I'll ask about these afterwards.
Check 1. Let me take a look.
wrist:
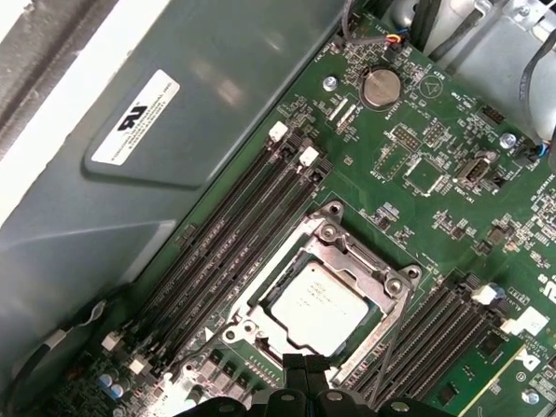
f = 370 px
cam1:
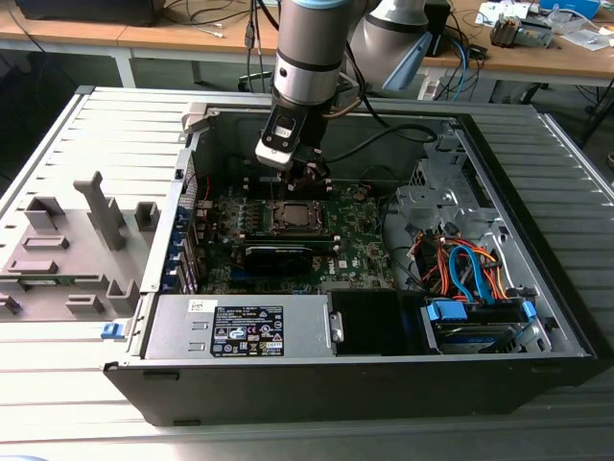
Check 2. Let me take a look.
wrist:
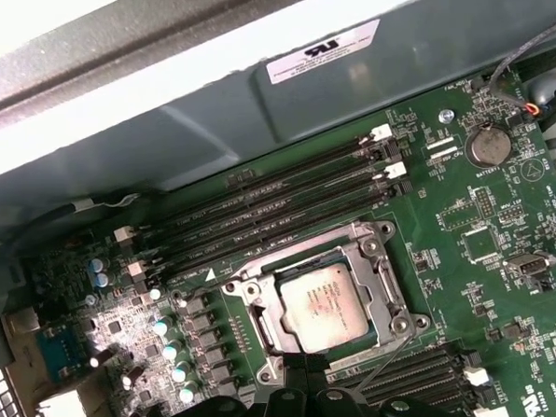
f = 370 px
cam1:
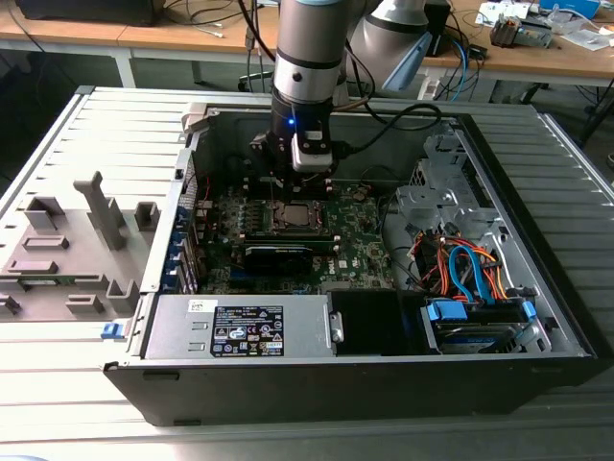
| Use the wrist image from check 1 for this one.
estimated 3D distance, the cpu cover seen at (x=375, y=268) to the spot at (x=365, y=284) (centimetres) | 1.0 |
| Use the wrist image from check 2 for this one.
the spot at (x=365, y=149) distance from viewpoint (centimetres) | 20.1 |
